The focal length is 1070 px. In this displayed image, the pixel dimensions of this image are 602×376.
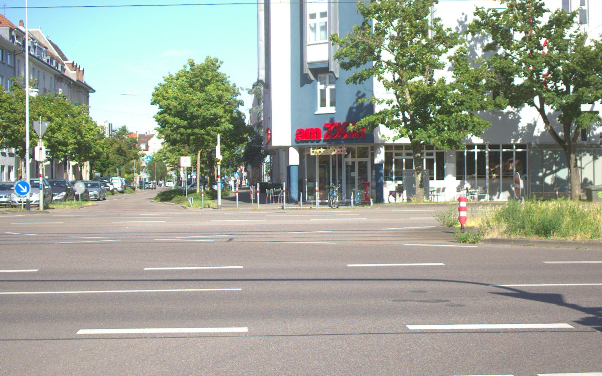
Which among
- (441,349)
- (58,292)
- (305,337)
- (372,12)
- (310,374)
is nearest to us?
(310,374)

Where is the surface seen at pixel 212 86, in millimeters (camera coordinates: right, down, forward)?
(-5711, -6386, 70761)

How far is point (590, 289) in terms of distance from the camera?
12.9 meters

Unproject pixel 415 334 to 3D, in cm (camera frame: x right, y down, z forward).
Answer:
(106, 135, 969)

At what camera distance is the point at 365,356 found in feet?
28.2

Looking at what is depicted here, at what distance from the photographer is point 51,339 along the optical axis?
9.61m

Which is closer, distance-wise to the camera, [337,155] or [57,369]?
[57,369]

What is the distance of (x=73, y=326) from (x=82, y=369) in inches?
83.9

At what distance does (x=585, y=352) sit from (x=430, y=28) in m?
37.6

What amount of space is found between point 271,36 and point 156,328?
160 ft

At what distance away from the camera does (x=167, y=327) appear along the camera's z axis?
1010cm

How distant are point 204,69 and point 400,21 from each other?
27608 millimetres

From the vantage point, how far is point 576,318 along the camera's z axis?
34.8ft

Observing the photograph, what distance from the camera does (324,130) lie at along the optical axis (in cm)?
5496

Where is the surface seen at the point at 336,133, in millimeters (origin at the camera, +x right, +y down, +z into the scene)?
(1897, -2530, 54346)

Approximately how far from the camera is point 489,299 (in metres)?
12.0

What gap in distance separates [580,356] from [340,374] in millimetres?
2047

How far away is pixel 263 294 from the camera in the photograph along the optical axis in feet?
41.6

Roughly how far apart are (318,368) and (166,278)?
276 inches

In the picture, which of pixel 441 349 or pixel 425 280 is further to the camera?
pixel 425 280

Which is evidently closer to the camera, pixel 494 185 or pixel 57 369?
pixel 57 369

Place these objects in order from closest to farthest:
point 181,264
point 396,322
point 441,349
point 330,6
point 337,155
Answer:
point 441,349 → point 396,322 → point 181,264 → point 330,6 → point 337,155

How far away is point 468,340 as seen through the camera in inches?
367
